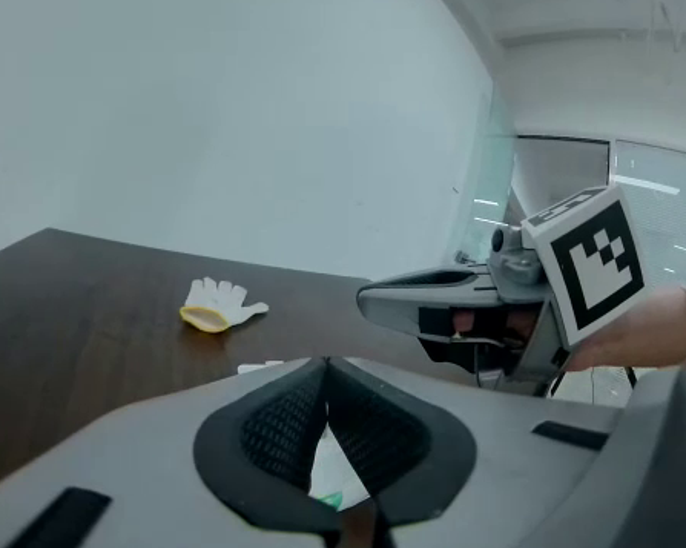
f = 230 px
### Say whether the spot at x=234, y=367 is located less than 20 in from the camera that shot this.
yes

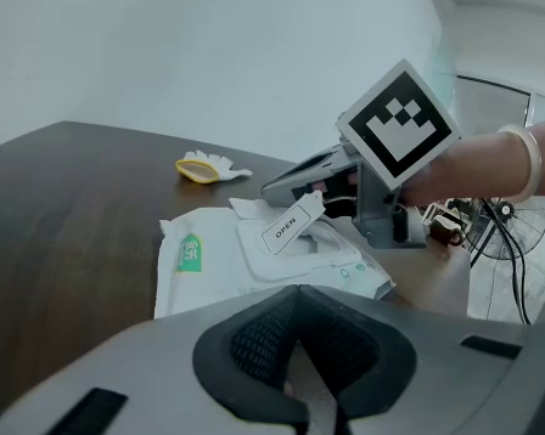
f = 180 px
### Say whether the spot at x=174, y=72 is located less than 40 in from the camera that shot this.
yes

